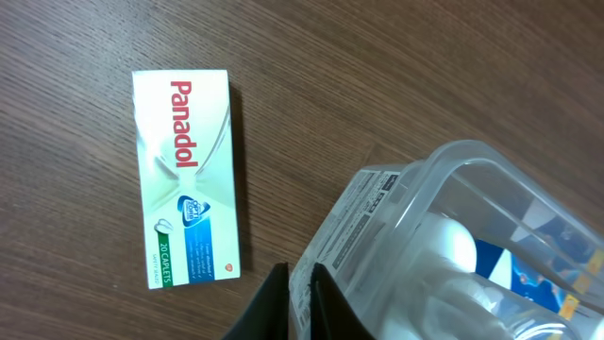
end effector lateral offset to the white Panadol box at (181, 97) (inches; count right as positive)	-2.6
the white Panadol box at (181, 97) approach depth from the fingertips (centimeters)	9.7
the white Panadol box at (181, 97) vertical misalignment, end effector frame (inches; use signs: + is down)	-1.4
